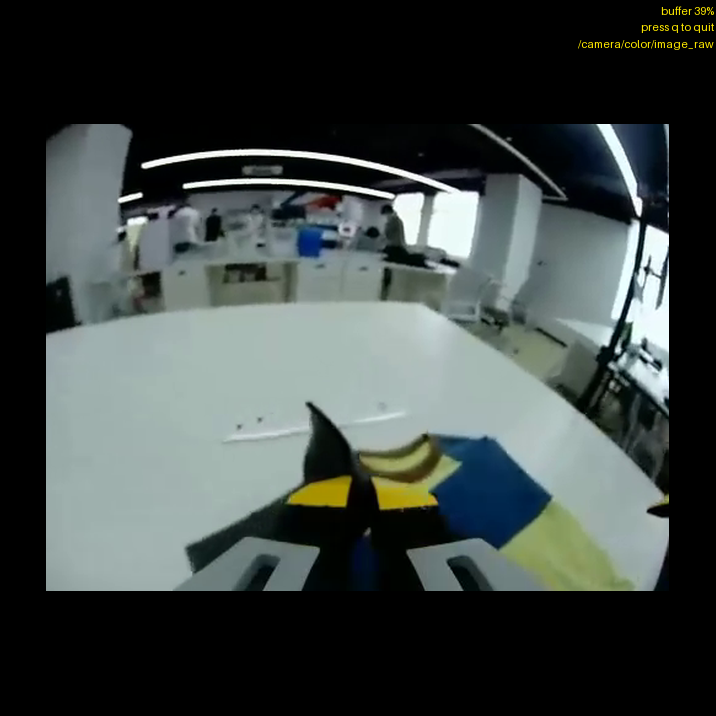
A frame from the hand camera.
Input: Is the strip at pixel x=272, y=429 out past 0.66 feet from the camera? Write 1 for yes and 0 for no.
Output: 1
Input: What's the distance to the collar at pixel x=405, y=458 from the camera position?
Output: Roughly 1.1 feet
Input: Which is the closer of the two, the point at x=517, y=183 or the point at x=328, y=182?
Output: The point at x=517, y=183
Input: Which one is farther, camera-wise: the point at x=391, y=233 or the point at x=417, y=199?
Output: The point at x=417, y=199
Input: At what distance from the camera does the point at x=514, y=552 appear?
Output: Roughly 0.6 feet
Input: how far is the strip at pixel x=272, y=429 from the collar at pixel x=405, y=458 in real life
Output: Roughly 0.6 feet
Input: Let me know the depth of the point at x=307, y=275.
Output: Roughly 6.8 feet
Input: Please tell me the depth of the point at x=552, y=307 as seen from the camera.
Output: Roughly 11.4 feet
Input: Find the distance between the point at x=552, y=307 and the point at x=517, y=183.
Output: Roughly 7.0 feet
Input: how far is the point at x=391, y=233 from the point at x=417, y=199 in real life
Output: Roughly 7.0 feet
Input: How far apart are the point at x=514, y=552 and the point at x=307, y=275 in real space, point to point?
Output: Roughly 7.1 feet
